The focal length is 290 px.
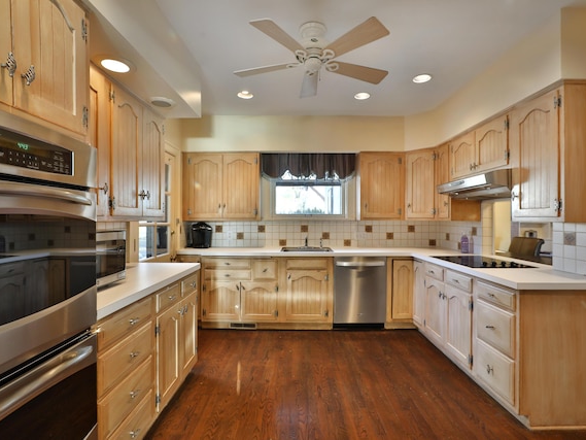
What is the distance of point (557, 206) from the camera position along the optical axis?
1826 mm

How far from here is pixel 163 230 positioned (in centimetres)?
326

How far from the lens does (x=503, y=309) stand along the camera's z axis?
193cm

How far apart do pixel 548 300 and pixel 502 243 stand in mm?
1383

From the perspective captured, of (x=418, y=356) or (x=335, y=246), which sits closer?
(x=418, y=356)

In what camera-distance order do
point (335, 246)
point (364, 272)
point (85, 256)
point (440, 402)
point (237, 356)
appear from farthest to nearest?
point (335, 246) > point (364, 272) > point (237, 356) > point (440, 402) > point (85, 256)

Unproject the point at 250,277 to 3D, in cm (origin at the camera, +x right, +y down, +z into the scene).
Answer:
(-49, 67, 335)

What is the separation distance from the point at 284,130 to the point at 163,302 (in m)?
2.53

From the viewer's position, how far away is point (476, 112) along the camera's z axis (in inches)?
103

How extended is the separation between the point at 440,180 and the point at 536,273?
1.53 metres

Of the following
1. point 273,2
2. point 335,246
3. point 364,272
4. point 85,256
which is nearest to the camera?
point 85,256

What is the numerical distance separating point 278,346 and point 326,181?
2.18 metres

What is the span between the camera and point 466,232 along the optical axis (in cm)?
338

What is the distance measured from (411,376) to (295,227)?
221cm

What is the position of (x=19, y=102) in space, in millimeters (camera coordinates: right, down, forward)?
(-891, -382, 941)

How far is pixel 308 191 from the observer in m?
4.03

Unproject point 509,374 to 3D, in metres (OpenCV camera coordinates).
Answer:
(1.41, 1.01, 1.86)

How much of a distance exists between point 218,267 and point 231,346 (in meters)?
0.89

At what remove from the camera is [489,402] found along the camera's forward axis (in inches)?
81.0

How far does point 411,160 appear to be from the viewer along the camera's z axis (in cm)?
357

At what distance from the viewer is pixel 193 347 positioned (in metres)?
2.29

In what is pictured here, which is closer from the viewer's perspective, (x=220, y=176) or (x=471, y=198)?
(x=471, y=198)

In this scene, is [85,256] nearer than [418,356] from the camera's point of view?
Yes
